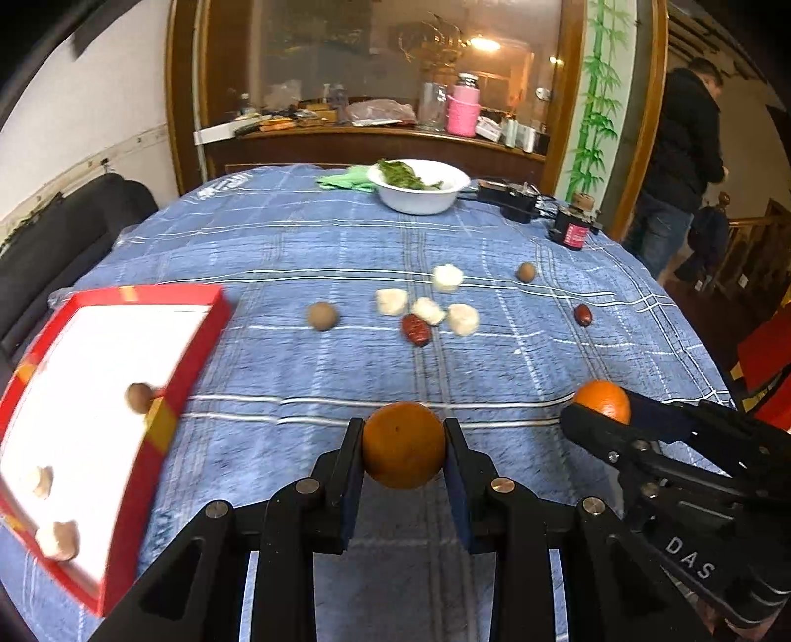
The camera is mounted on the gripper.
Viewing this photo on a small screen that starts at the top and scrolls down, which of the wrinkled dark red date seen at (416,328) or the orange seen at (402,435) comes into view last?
the orange
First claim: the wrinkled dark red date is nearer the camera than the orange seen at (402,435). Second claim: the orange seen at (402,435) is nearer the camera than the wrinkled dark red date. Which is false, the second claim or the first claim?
the first claim
